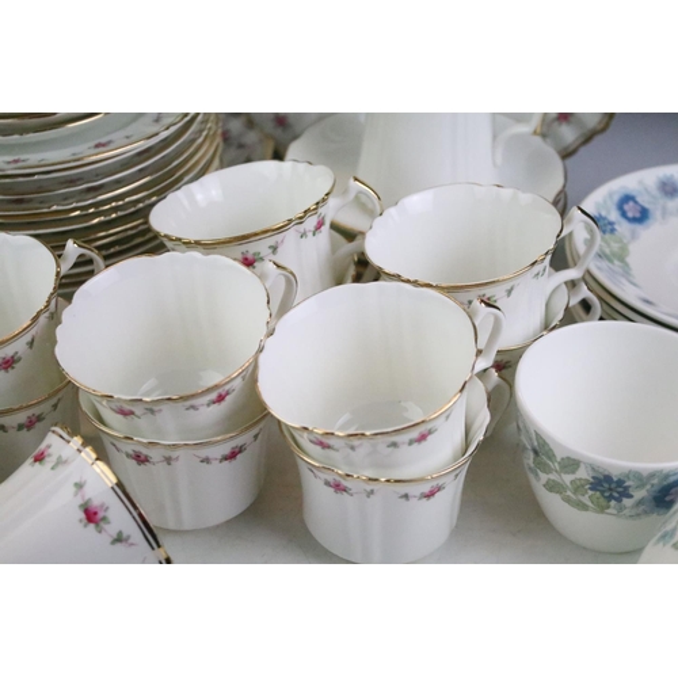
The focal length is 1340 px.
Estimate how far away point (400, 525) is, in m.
0.517
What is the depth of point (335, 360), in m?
0.575
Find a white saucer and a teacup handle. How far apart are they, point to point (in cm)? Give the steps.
White saucer: at (347, 151), depth ≈ 69.6 cm
Teacup handle: at (586, 254), depth ≈ 57.7 cm
Difference across the image ≈ 11.9 cm
Depth difference = 69.6 - 57.7 = 11.9 cm
Distance = √(difference across the image² + depth difference²) = √(11.9² + 11.9²) = 16.8 cm
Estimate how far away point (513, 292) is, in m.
0.550
